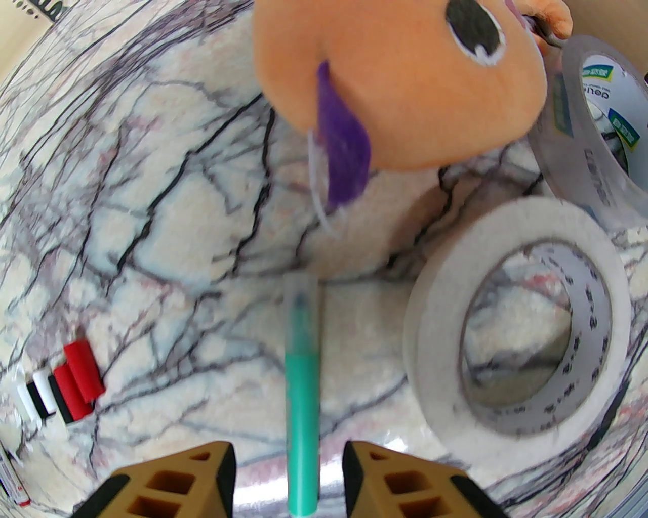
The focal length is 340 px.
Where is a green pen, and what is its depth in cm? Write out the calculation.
Location: (302, 385)
Edge pixels: (285, 394), (320, 394)
Apparent size = 320 - 285 = 35 px
Real size ~ 1.6 cm
Distance from the camera = focal length * real size / apparent size = 340 * 1.6 / 35 = 15.5 cm
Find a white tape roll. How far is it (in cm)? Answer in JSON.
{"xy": [516, 324], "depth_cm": 13.4}
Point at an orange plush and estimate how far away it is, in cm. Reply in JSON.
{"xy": [400, 80], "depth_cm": 7.3}
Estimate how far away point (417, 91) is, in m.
0.074
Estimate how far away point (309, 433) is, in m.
0.142
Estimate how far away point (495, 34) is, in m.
0.067
